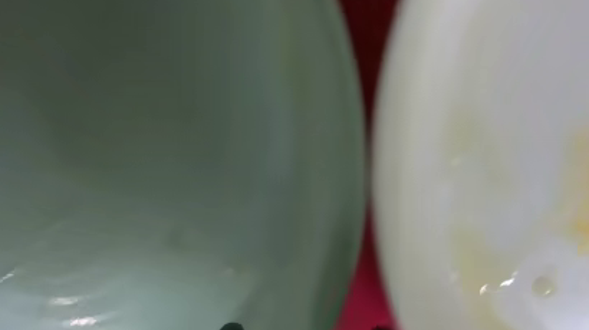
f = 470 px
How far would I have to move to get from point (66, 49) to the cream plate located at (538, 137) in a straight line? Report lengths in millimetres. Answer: 115 mm
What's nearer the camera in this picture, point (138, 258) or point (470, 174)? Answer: point (470, 174)
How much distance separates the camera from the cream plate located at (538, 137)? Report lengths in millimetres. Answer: 102 mm
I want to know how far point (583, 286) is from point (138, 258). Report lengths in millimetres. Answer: 113 mm
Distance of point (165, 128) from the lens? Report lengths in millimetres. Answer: 118 mm
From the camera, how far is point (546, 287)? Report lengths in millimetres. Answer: 109 mm
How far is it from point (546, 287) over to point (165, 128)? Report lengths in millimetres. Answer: 101 mm
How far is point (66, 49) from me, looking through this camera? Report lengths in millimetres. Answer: 119 mm
